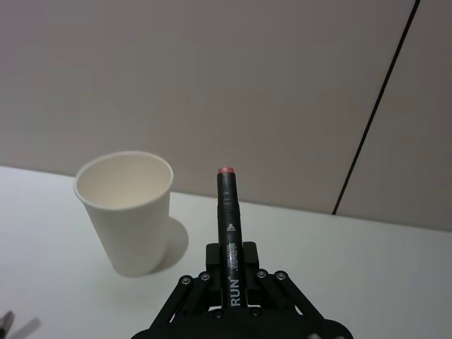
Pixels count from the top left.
Q: Longest side of the cup — how long? Tell me briefly.
A: In the real world, the longest dimension of the cup is about 12.5cm.
Q: What is the distance between the camera and the cup? Tell me briefly.
A: The distance between the lens and the cup is 23.7cm.
Q: What's the actual width across the cup? Tell me briefly.
A: The width across the cup works out to 7.8cm.
